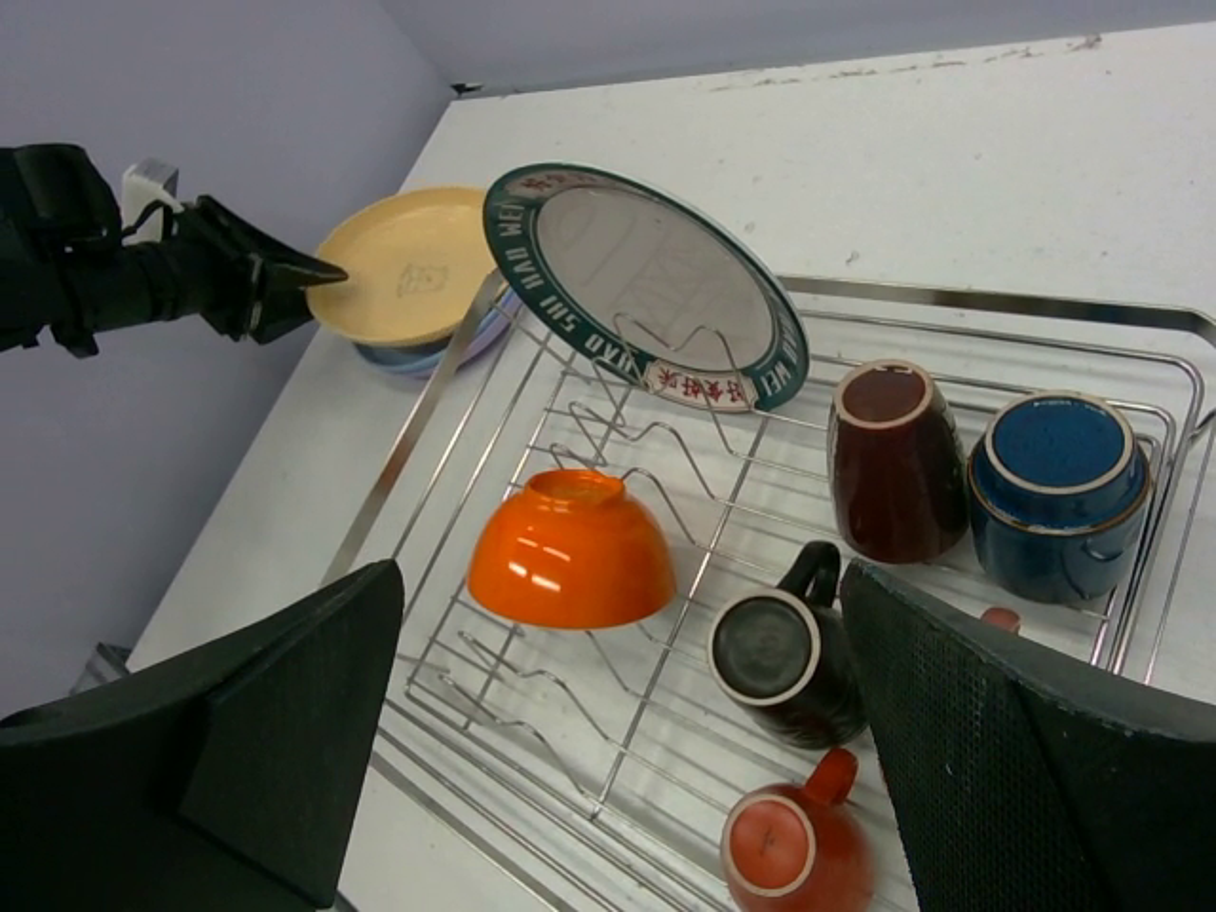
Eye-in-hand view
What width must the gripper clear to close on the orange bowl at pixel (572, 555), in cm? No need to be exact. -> Approximately 10 centimetres
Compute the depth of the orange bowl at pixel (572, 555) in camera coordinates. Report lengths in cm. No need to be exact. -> Approximately 37 centimetres
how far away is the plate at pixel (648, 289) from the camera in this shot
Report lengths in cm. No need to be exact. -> Approximately 41 centimetres
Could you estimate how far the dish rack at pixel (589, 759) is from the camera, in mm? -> Approximately 437 millimetres
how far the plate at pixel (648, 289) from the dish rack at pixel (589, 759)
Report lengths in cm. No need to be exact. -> Approximately 27 centimetres
